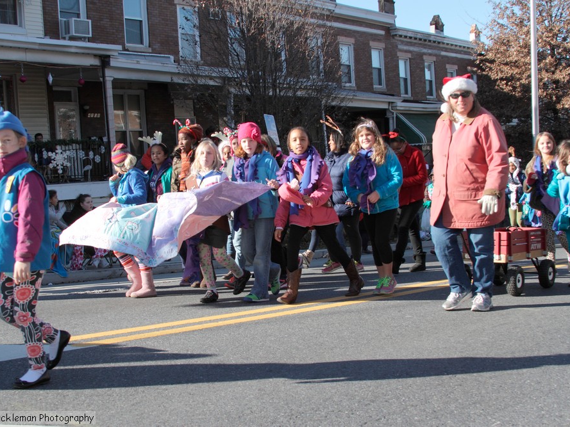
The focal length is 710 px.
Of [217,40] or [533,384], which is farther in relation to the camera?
[217,40]

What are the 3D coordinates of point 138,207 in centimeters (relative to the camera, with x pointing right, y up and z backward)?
(-156, 6, -748)

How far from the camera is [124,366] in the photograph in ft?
16.3

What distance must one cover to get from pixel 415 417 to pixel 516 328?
2.29m

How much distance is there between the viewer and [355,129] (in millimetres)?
8243

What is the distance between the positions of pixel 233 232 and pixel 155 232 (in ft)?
6.90

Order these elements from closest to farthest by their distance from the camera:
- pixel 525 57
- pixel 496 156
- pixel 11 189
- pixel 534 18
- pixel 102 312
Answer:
pixel 11 189
pixel 496 156
pixel 102 312
pixel 534 18
pixel 525 57

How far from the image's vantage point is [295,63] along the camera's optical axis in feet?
57.6

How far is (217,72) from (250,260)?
11.8 m

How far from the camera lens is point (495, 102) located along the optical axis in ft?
101

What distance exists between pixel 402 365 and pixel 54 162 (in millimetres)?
13934

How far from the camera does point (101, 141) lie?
18693 mm

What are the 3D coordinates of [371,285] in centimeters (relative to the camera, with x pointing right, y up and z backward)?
(105, -87, -861)

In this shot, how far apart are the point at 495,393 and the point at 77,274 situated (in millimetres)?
7807

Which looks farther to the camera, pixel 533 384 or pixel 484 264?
pixel 484 264

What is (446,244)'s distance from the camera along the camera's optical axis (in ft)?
21.4

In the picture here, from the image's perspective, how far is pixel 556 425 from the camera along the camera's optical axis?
3.72 meters

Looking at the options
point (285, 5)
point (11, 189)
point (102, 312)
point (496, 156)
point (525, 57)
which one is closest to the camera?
point (11, 189)

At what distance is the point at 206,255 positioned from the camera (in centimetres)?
783

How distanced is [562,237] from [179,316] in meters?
4.75

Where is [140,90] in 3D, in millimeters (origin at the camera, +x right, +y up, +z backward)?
(-4473, 3800, -21686)

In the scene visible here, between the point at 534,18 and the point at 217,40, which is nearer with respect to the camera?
the point at 217,40

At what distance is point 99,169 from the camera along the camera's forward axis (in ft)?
61.5
